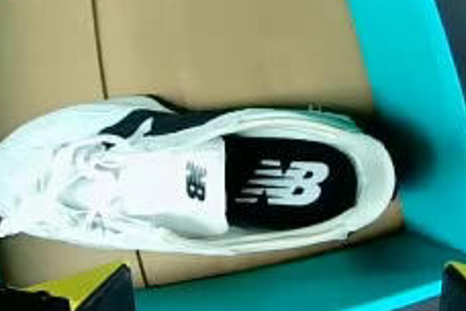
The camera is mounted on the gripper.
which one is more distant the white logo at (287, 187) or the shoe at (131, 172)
white logo
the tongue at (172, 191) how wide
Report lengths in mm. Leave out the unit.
44
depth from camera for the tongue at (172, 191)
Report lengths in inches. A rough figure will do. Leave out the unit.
9
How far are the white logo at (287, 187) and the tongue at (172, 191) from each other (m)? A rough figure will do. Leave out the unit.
0.08
